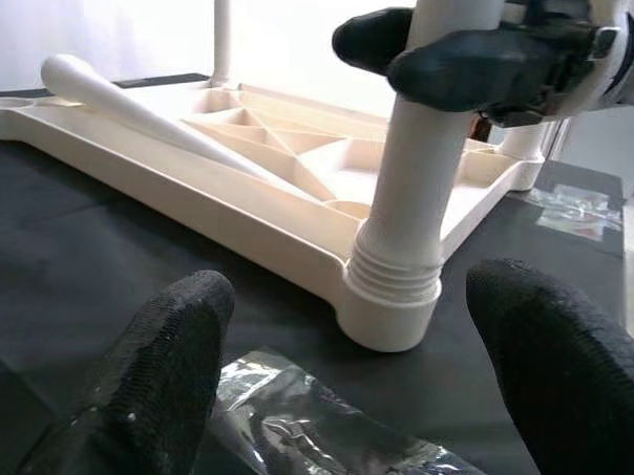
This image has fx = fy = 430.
From where the camera stands, is the point at x=424, y=180 or the point at x=117, y=234 closer? Return JSON.
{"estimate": "point at x=424, y=180"}
Work out how far the point at x=248, y=129 is from the camera's viewpoint. I need it in m. Return JSON.
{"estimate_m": 0.459}
For this photo, is the point at x=515, y=288 or the socket at x=392, y=299 closer to the camera? Return JSON.
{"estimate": "point at x=515, y=288"}
Can you tell me whether the point at x=317, y=350 or the point at x=124, y=339 is closer to the camera? Return JSON.
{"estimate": "point at x=124, y=339"}
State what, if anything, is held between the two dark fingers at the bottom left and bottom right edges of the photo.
Nothing; they are open
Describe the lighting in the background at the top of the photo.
Very bright and washed out
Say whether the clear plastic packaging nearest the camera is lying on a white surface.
No, it is lying on a black surface.
